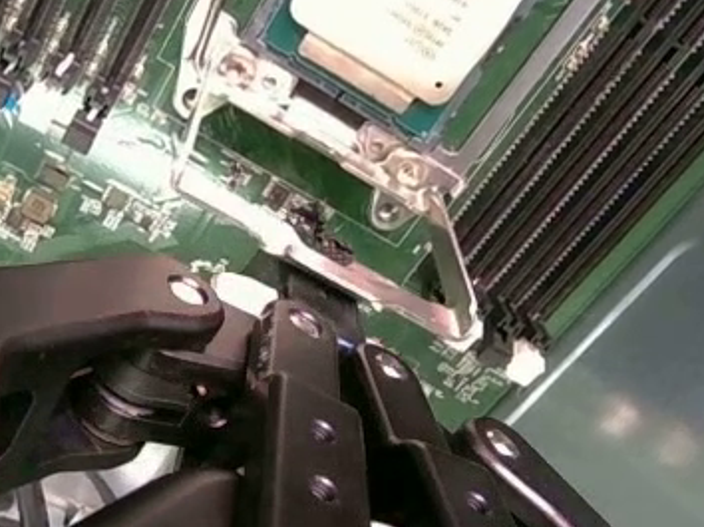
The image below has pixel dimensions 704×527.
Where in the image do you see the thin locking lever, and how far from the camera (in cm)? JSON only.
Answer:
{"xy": [368, 279], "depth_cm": 16.0}

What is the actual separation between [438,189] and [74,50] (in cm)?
9.2

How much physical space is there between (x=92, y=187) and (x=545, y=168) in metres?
0.11

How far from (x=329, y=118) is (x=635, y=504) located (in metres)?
0.11

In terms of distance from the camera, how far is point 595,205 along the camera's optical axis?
0.21 metres

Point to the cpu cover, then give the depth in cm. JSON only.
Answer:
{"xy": [512, 92], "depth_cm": 19.2}

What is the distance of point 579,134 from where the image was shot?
0.20 m

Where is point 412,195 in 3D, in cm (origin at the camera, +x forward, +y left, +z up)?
(19.7, -1.4, 1.6)

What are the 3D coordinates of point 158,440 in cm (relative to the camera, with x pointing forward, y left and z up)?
(10.9, 2.8, -2.5)

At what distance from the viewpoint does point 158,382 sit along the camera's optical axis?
4.25 inches

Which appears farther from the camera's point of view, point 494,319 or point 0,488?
point 494,319

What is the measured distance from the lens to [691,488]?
16.9 cm

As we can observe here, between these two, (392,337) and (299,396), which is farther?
(392,337)

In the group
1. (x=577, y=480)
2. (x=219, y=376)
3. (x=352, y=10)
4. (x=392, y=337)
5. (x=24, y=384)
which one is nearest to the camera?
(x=24, y=384)

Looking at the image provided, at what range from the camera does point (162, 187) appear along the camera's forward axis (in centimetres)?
19.5

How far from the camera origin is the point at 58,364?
92mm

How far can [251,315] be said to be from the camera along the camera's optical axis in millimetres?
133

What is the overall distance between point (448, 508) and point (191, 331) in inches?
1.65

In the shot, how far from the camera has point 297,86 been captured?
18.2cm
